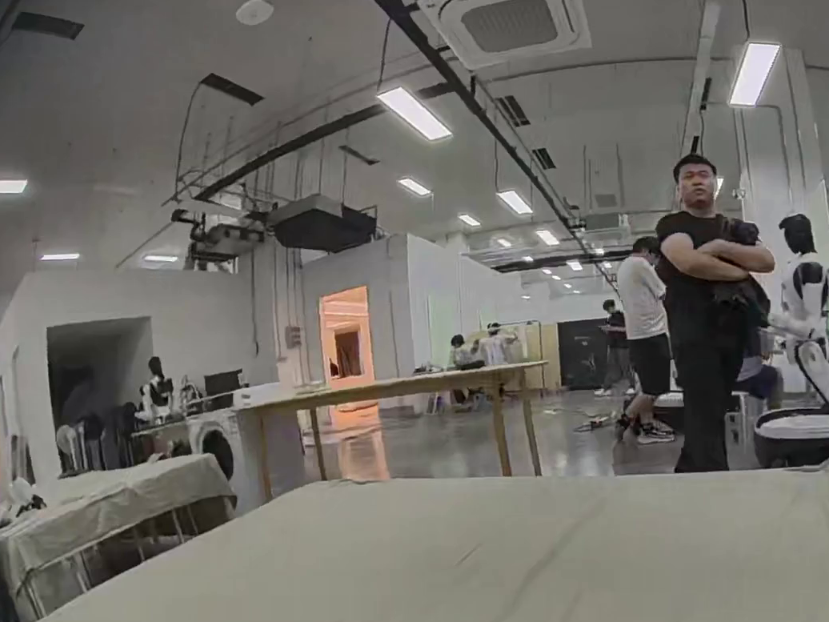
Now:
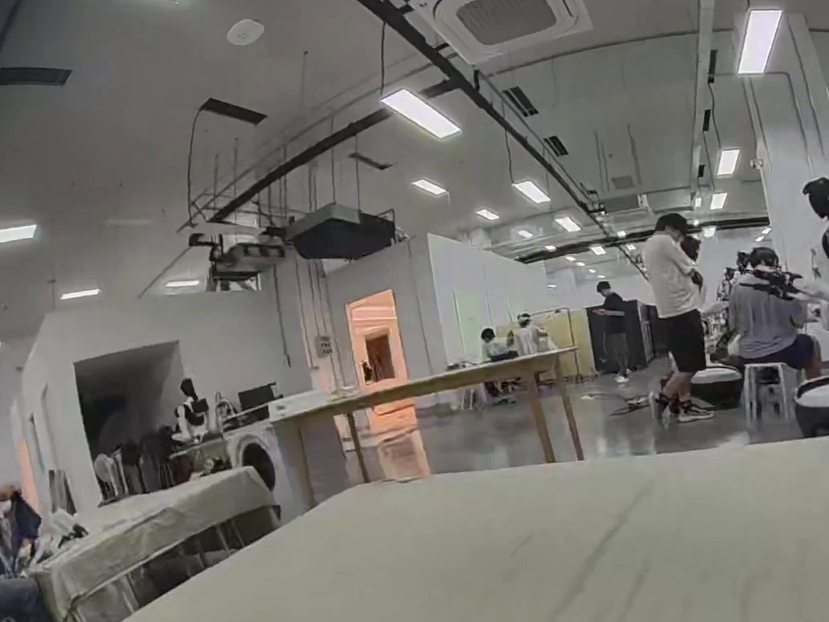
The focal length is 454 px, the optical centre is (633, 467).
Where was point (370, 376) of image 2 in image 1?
[335, 372]
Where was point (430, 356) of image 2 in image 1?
[398, 357]
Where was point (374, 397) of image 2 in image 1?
[340, 394]
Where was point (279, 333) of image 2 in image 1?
[251, 319]
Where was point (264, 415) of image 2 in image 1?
[228, 402]
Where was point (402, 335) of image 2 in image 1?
[372, 334]
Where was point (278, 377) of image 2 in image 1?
[245, 364]
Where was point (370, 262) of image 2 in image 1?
[348, 257]
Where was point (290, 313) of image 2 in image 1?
[264, 300]
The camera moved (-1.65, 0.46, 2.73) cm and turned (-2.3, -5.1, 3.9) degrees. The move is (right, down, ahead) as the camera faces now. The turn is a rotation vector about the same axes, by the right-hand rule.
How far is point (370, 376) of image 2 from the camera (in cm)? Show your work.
Same point in image 1: (335, 372)
Lens distortion: too large to triangulate
Depth: about 705.9 cm
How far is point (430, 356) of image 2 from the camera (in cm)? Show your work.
Same point in image 1: (398, 357)
Lens distortion: too large to triangulate
Depth: about 676.4 cm
